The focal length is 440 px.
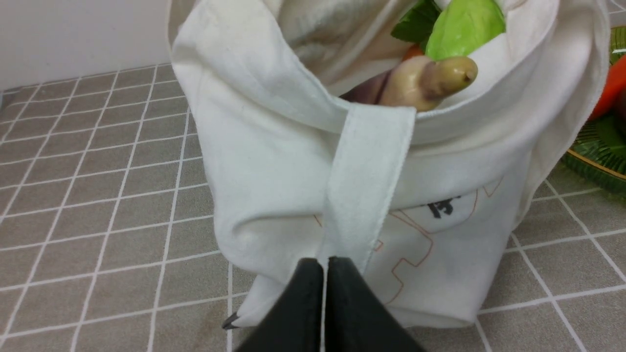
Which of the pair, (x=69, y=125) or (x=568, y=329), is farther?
(x=69, y=125)

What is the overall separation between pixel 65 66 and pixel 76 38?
0.042 metres

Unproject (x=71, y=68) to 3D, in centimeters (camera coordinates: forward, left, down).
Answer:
(54.7, 30.1, -14.0)

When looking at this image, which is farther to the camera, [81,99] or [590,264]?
[81,99]

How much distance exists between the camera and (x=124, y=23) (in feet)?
1.723

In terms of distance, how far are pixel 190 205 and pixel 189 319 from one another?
0.106m

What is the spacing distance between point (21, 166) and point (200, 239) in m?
0.213

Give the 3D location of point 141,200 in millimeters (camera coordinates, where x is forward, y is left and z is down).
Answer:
(368, 144, 16)

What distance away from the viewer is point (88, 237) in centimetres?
33.9

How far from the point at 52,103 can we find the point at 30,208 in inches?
7.29

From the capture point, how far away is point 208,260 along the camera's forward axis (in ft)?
1.031

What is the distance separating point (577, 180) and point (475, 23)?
19.7 centimetres

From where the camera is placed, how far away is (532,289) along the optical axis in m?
0.278

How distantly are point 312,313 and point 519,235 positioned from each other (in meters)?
0.268

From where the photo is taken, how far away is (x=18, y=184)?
1.294 ft

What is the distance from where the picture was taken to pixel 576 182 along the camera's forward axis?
34.9 centimetres

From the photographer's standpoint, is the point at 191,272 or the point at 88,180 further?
the point at 88,180

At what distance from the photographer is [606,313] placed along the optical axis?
26.3 centimetres

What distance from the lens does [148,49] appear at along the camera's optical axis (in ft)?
1.807

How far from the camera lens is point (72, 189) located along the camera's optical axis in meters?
0.384

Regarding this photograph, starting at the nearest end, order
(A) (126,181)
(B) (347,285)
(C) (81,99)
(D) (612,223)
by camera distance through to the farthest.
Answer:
1. (B) (347,285)
2. (D) (612,223)
3. (A) (126,181)
4. (C) (81,99)

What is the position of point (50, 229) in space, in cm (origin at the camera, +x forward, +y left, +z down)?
(34.9, 20.8, 3.8)

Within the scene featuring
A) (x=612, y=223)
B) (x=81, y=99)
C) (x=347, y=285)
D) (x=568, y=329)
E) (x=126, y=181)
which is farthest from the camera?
(x=81, y=99)
